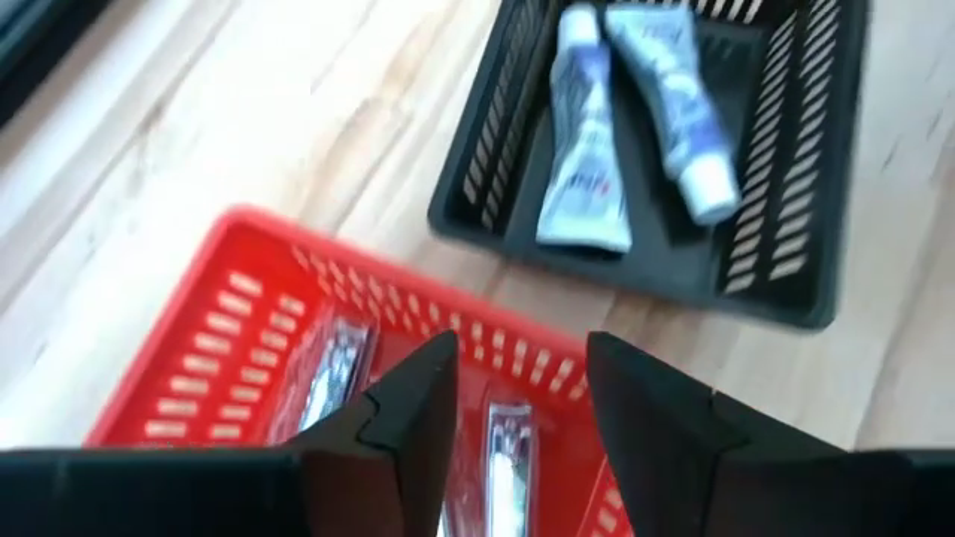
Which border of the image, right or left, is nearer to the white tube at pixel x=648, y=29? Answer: right
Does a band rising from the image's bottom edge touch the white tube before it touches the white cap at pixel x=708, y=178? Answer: no
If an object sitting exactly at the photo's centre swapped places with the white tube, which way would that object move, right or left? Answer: right
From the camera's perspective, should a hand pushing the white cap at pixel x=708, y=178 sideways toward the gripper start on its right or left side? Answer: right
